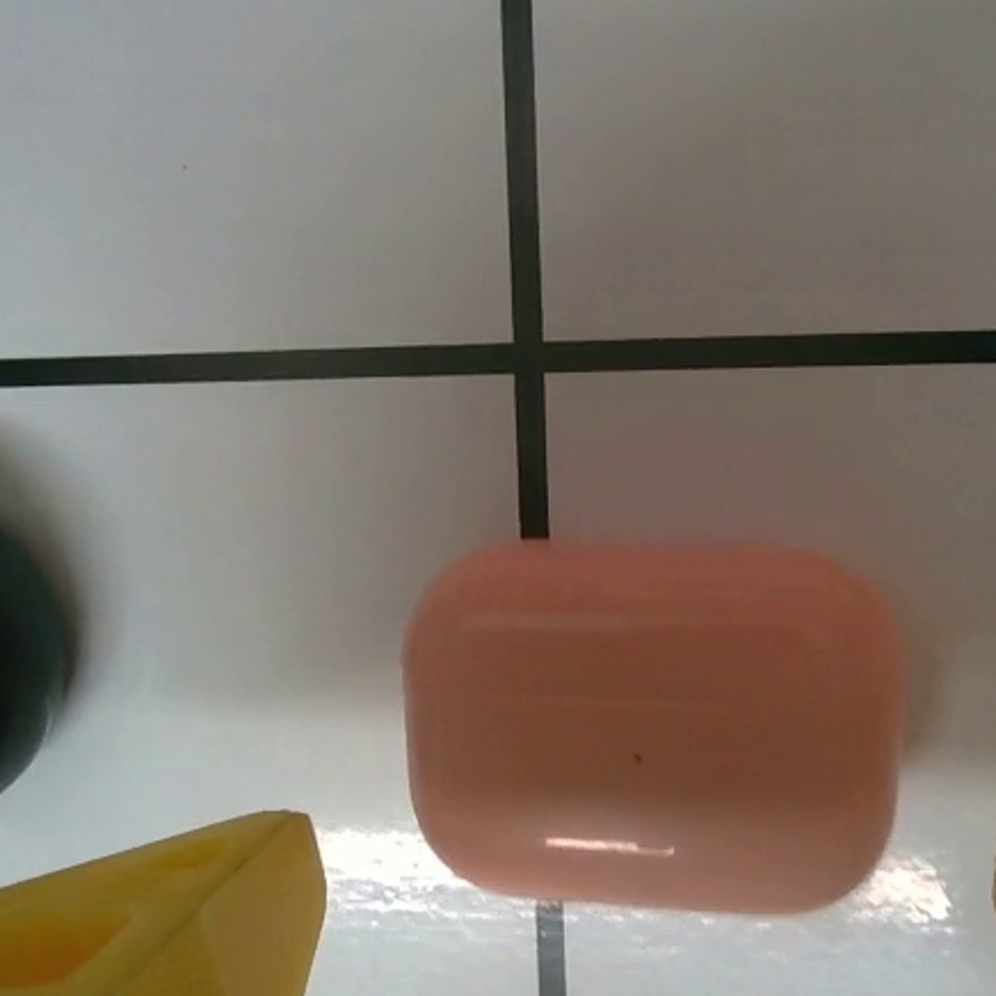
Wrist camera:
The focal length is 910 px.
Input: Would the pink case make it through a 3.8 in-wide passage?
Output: Yes.
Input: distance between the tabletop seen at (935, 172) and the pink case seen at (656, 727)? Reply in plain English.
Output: The distance is about 2.9 in.
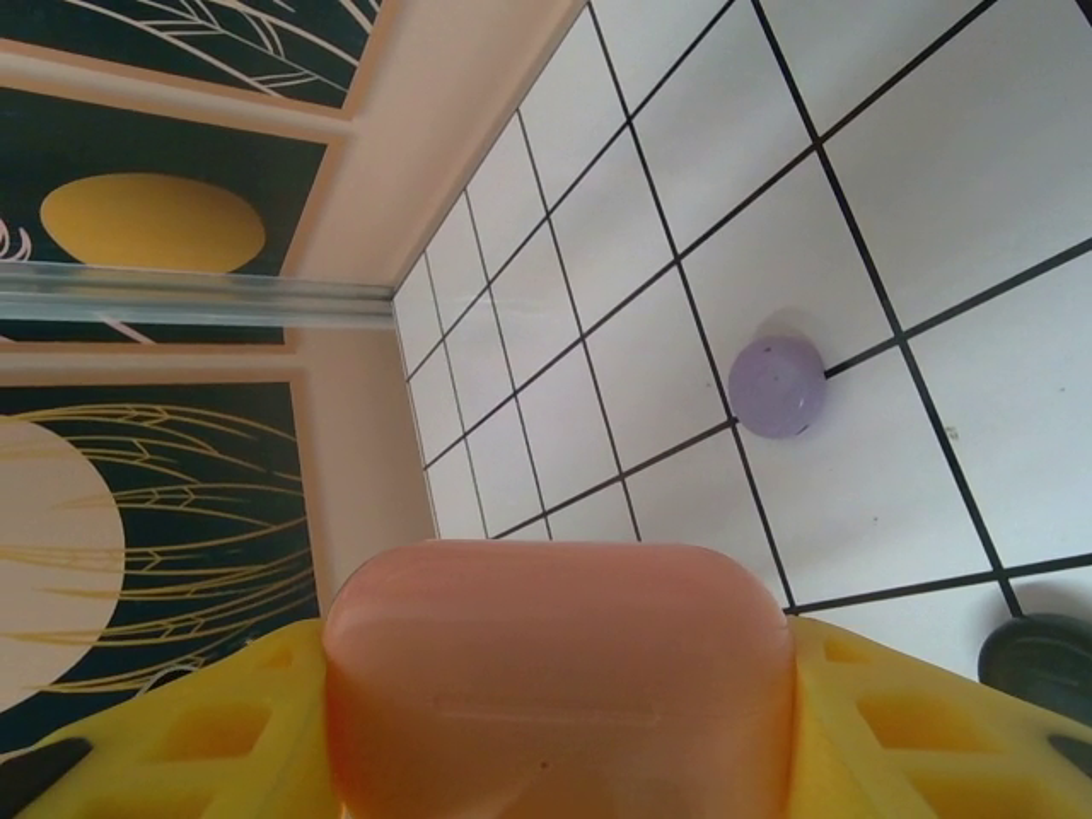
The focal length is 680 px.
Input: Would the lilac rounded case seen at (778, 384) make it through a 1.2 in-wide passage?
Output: No.
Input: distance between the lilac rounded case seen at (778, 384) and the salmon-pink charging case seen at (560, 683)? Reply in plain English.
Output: The distance is about 10.3 in.
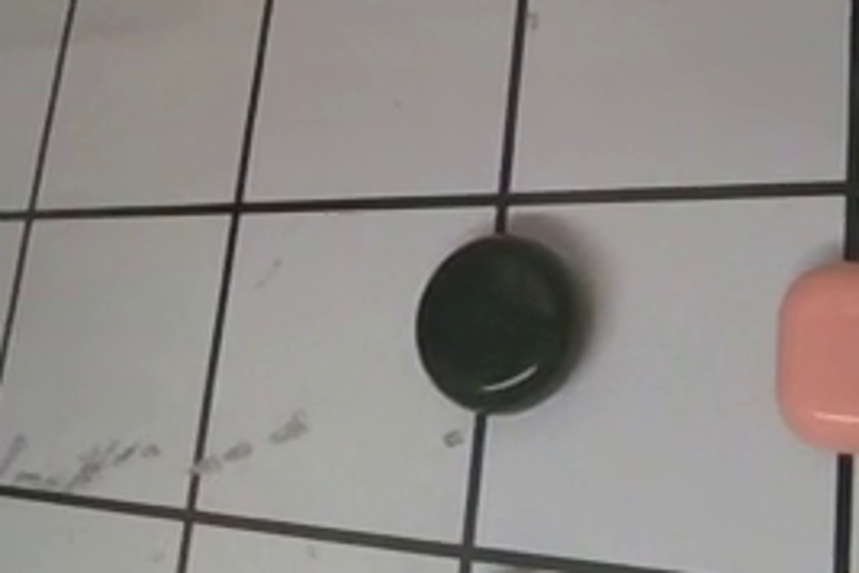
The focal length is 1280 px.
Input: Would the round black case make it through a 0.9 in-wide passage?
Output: No.
